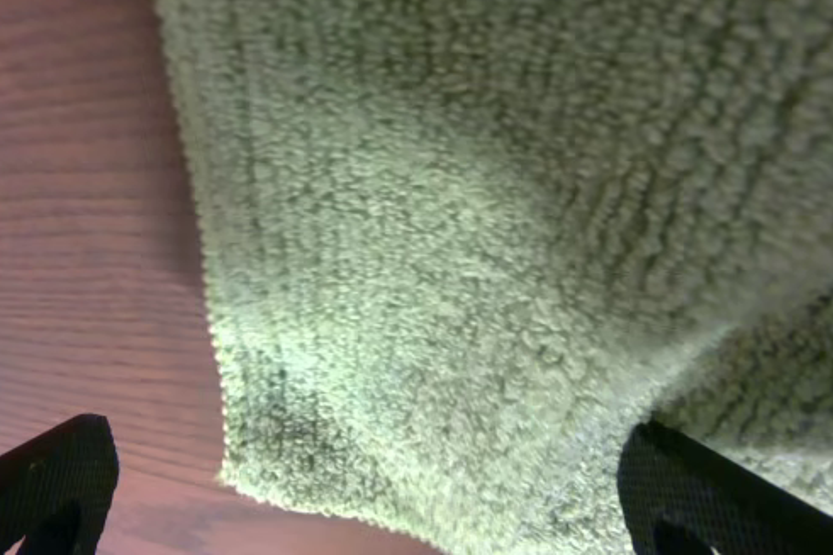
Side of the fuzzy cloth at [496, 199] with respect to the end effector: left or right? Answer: right
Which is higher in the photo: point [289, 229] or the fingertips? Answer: point [289, 229]
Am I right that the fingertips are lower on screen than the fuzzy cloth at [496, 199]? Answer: yes
